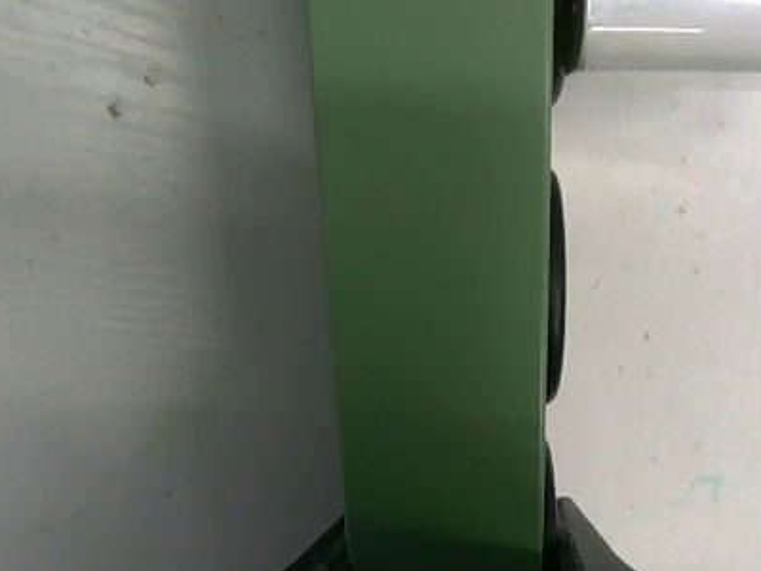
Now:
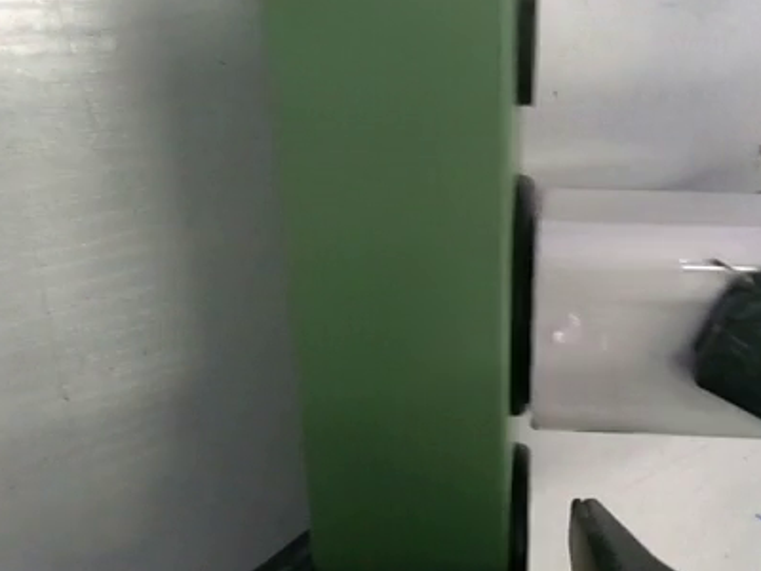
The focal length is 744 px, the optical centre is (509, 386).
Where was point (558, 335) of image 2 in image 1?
moved
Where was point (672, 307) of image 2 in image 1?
moved
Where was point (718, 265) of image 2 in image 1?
moved
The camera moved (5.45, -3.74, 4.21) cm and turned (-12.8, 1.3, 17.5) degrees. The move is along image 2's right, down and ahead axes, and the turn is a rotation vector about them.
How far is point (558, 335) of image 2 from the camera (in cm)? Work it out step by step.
Same point in image 1: it moved, so can't triangulate
Estimated depth ≈ 9.7 cm
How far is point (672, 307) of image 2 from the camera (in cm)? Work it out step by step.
Same point in image 1: it moved, so can't triangulate
Estimated depth ≈ 9.5 cm
